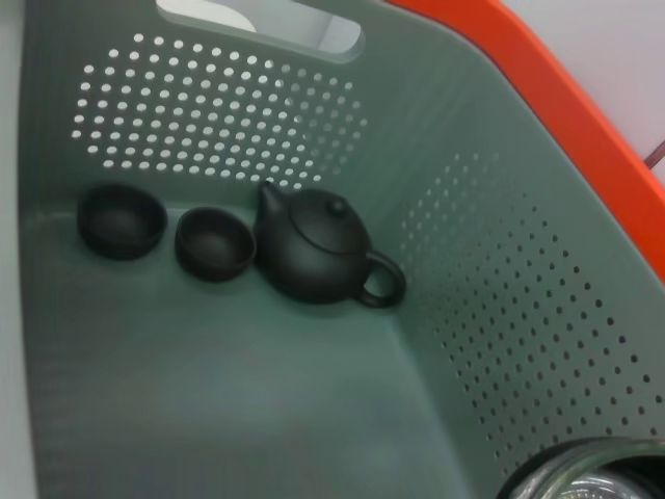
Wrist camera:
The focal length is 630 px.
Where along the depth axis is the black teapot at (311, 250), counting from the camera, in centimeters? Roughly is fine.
roughly 37 cm
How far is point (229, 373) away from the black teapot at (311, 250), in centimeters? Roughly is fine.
roughly 8 cm
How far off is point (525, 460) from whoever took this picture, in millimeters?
roughly 325 mm
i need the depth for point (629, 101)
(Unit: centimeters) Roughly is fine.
roughly 32 cm
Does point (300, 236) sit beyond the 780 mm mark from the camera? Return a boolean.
false
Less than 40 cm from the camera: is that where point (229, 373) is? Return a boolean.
true
